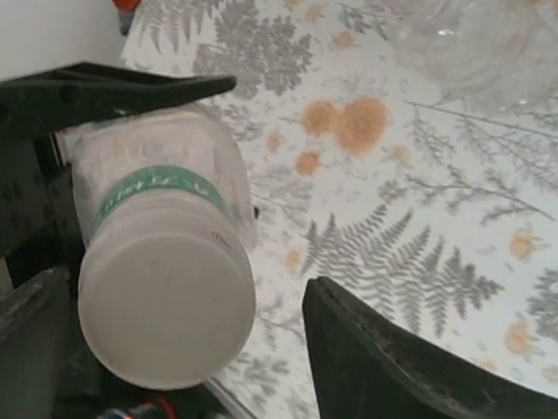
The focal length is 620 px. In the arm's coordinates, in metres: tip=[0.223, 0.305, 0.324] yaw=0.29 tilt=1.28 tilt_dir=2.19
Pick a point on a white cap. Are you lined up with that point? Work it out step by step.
White cap: at (165, 302)
Going straight down, the gripper lands at: (183, 284)
Offset right in the image ≈ 0.009 m (measured parallel to the ground, though from here the point appears left of the landing spot)
Offset up in the image ≈ -0.006 m
Image right, in the arm's axes = (cos(yaw), sin(yaw)) = (cos(0.29), sin(0.29)) = (0.958, 0.286)
Image up, in the arm's axes = (-sin(yaw), cos(yaw)) = (-0.286, 0.958)
Move = offset right × image right + offset up × image up = 0.009 × (0.958, 0.286) + (-0.006) × (-0.286, 0.958) = (0.010, -0.003) m
Target = tip + move = (0.223, 0.305) + (0.010, -0.003) = (0.233, 0.302) m
Length of the move = √(0.010² + (-0.003)²) = 0.010 m
Lined up (within 0.02 m)? 0.010 < 0.02, so yes
